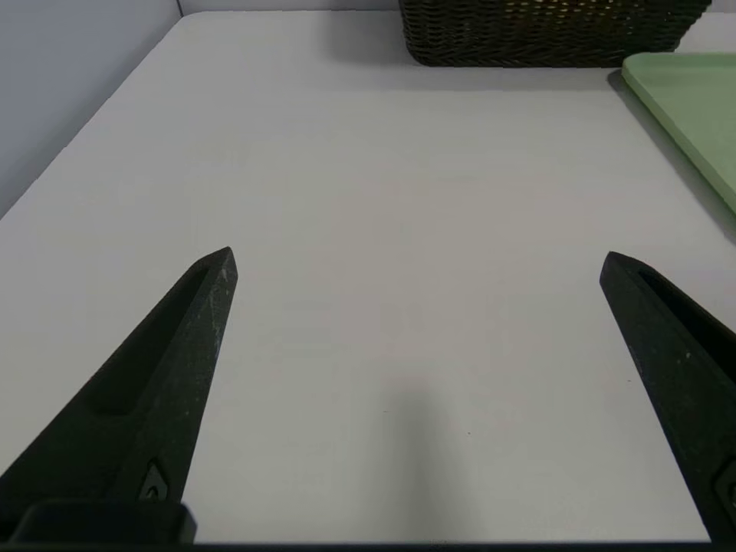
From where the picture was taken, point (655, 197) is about 297 mm away.
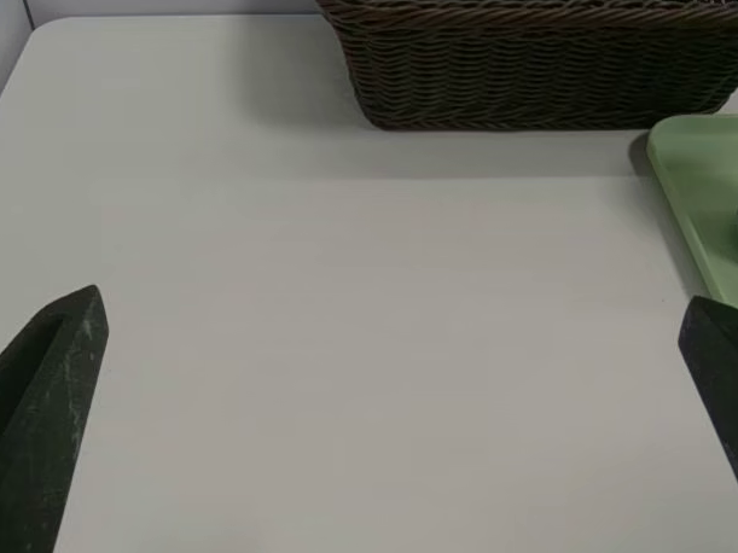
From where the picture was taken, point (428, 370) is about 379 mm away.
